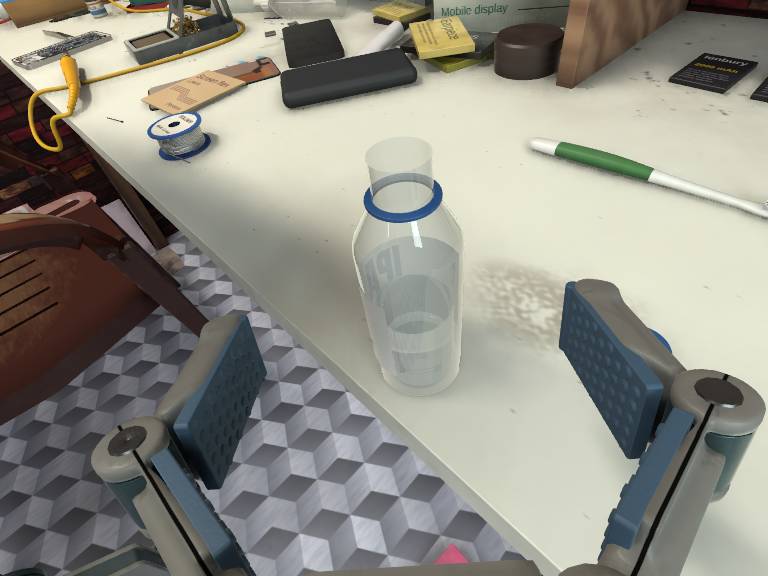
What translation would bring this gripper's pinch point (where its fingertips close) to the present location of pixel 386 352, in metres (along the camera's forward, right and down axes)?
(0.055, -0.006, 0.016)

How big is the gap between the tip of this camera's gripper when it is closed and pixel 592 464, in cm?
11.4

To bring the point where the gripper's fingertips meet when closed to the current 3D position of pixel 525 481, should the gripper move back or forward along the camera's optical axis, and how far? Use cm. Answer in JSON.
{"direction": "forward", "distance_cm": 4.5}

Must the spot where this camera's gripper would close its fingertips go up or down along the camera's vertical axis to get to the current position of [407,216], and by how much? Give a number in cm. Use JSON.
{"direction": "up", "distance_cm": 3.7}

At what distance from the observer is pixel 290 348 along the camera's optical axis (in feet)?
3.917

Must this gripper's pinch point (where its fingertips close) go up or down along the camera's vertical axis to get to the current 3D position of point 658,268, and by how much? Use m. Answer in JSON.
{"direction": "up", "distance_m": 0.024}

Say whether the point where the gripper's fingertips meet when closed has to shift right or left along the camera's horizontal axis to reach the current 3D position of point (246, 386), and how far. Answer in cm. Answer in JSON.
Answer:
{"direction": "left", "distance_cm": 4.8}

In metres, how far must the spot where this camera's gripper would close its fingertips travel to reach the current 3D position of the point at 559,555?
0.110

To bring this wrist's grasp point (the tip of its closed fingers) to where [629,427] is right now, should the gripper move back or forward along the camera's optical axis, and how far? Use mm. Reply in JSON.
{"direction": "back", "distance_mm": 38}

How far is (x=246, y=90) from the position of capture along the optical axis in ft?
1.690

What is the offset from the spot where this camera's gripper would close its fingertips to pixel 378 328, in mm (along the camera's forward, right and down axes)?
(44, -9, 4)

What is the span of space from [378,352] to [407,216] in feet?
0.262

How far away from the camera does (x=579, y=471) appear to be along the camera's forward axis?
18.1cm

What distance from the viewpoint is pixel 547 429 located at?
19.5 centimetres

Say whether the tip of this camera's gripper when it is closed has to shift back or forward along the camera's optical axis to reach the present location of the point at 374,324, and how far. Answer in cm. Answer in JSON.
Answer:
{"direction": "forward", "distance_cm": 4.5}

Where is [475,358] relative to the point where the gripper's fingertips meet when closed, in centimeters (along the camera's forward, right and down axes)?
(8.9, 4.1, 2.4)

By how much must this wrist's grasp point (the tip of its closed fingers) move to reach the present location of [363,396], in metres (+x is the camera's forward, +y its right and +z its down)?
(0.093, -0.018, 0.046)

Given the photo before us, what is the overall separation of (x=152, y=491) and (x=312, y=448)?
0.971 meters

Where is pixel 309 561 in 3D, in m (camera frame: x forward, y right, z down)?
(0.835, -0.146, 0.538)
